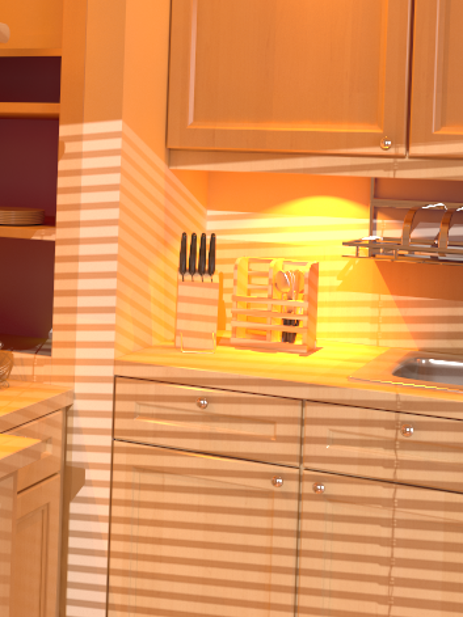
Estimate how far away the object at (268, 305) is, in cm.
297.5
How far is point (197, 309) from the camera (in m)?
2.867
